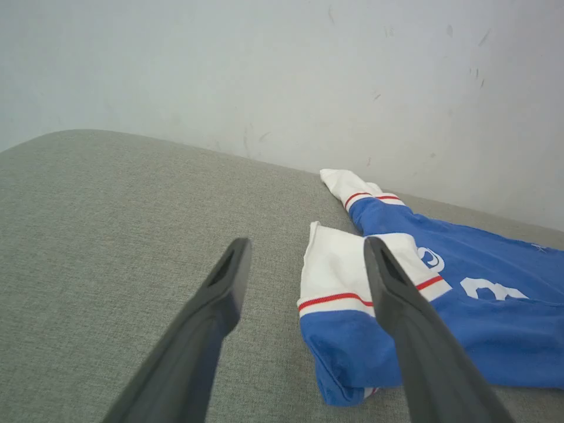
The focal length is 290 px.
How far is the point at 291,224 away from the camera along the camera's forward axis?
1.094ft

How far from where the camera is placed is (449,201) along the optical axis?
0.631 metres

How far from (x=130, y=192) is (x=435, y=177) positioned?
0.571m

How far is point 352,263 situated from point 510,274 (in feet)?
0.730

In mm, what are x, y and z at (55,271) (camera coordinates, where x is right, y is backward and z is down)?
(-179, -248, 47)

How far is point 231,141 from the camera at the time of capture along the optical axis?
24.73 inches

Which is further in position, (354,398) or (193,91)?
(193,91)

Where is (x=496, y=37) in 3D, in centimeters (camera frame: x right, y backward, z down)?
(36.6, -44.0, -29.9)

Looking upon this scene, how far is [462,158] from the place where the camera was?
570 millimetres

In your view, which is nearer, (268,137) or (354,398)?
(354,398)

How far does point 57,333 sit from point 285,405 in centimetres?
16.1

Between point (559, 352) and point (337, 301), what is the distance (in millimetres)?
221

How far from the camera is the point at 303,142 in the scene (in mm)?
605

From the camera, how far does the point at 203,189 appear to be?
375 millimetres

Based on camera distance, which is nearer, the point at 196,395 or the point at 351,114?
the point at 196,395

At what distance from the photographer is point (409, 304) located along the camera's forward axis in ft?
0.234

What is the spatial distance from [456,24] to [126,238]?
57.3cm

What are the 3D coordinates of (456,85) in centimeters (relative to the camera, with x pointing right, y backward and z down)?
(32.1, -49.4, -23.4)

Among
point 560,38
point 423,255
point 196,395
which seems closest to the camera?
point 196,395

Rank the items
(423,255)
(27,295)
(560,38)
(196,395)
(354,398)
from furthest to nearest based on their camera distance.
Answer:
(560,38), (423,255), (27,295), (354,398), (196,395)

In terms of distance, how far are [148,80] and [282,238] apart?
46.6 cm

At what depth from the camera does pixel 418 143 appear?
567 millimetres

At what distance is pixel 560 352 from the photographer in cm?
22.8
